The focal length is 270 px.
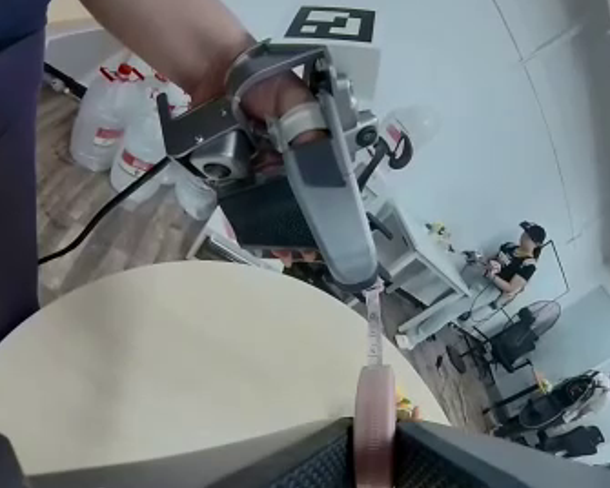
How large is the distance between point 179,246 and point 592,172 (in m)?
3.65

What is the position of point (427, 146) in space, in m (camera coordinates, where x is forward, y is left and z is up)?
(1.824, -0.840, 0.732)

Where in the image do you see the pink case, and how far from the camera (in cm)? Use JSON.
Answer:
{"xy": [372, 437], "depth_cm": 7.8}

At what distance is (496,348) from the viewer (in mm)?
2959

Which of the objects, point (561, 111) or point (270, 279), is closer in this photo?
point (270, 279)

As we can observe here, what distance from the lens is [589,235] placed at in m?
2.36

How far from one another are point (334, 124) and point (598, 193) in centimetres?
372.2

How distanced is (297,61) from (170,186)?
1.79m

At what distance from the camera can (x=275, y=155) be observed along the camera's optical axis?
19.4 centimetres

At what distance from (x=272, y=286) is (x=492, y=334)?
12.775ft

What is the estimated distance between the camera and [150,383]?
303mm

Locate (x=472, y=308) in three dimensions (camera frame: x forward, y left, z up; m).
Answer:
(2.137, -1.510, -0.572)

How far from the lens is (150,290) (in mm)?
388

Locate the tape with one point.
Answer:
(372, 337)

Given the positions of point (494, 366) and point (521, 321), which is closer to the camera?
point (521, 321)

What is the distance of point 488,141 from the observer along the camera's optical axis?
69.71 inches

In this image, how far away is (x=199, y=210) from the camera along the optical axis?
65.86 inches

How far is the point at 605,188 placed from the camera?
76.07 inches

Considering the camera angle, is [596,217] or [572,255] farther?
[572,255]
